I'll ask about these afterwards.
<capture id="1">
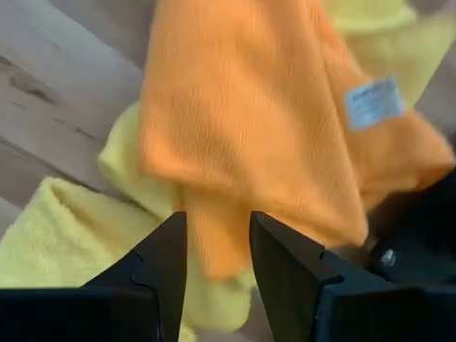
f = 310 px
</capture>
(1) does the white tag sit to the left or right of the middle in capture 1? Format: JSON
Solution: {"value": "right"}
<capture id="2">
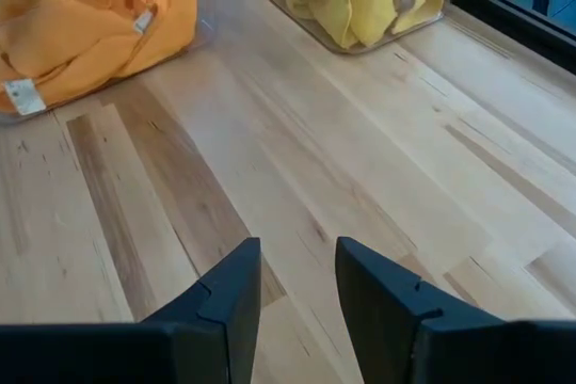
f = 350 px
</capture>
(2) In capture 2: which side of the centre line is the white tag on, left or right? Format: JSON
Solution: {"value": "left"}
